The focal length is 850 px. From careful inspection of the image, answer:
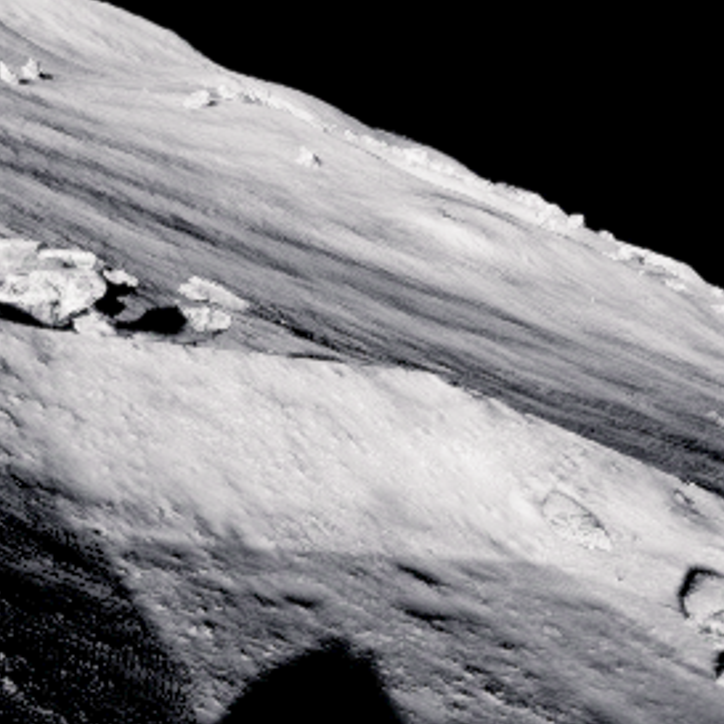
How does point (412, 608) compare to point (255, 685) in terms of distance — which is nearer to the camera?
point (255, 685)

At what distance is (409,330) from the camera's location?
2280 inches

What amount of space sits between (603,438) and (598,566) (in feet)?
105

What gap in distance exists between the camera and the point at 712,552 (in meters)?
11.8

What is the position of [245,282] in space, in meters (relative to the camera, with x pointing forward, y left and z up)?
(52.61, 7.06, 4.38)

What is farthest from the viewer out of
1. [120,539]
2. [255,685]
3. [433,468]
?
[433,468]

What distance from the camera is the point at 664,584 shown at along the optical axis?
10953 mm

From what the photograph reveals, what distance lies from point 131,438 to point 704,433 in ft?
183

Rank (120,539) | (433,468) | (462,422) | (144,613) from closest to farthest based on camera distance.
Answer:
(144,613), (120,539), (433,468), (462,422)

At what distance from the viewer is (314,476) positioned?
10.5m

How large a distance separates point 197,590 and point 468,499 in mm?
5071

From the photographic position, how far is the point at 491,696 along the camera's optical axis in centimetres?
707

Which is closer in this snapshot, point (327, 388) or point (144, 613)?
point (144, 613)

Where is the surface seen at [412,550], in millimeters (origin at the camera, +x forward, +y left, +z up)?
(9965, -605, -2266)

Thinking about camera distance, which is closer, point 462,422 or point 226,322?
point 462,422

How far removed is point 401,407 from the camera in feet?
41.7

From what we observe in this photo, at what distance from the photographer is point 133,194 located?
7162 cm

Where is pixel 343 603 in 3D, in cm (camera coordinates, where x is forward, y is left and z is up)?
(803, 18, -237)

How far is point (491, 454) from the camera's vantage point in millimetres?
12641

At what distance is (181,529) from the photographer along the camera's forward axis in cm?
844

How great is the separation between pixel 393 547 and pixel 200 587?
304 cm

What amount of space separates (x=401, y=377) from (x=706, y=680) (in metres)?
6.31

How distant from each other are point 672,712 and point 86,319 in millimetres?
8397
